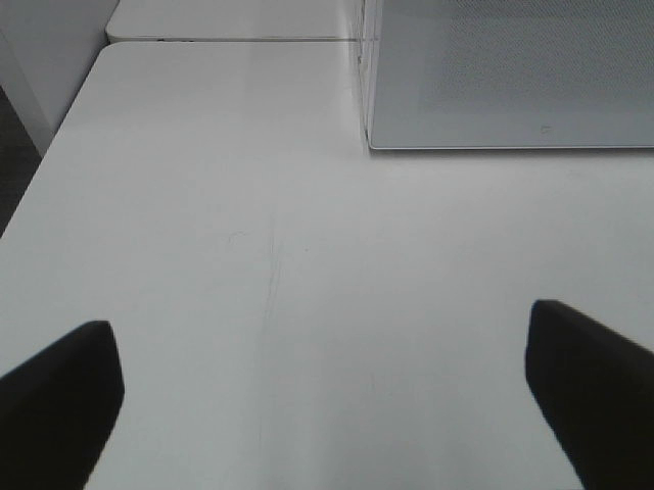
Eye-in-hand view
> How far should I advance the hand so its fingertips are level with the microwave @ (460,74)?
about 376 millimetres
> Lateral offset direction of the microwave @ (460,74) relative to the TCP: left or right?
right
